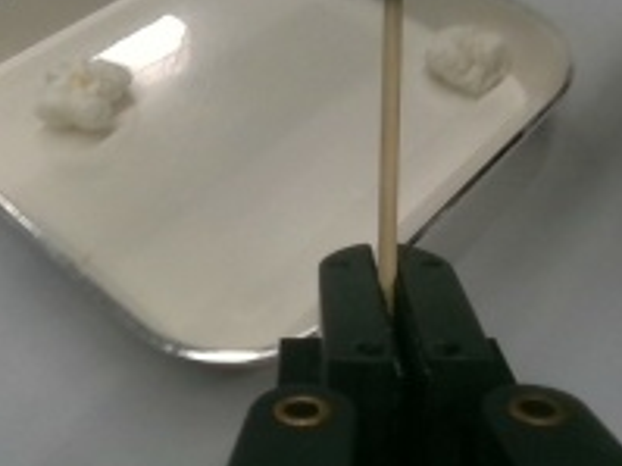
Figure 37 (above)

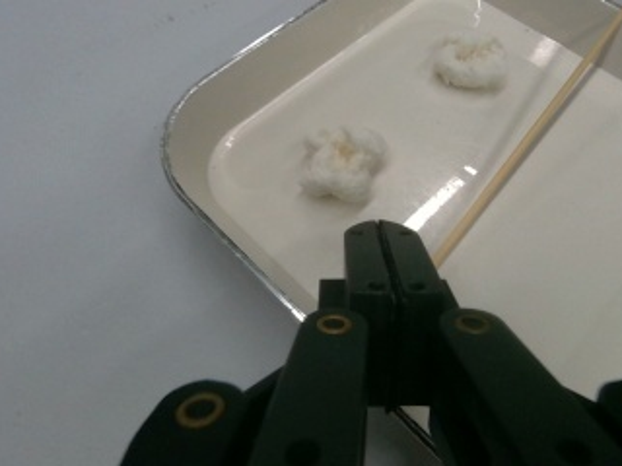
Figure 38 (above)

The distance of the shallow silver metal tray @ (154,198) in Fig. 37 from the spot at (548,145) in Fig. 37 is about 11.3cm.
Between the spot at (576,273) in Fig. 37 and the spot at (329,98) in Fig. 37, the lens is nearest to the spot at (576,273) in Fig. 37.
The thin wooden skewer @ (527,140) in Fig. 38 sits 13.4cm from the camera.
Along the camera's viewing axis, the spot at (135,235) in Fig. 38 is 12.5cm out.
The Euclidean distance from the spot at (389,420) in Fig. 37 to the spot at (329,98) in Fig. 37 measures 14.3cm.
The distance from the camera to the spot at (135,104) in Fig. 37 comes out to 20.2cm.
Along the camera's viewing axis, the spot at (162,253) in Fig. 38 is 12.3cm out.
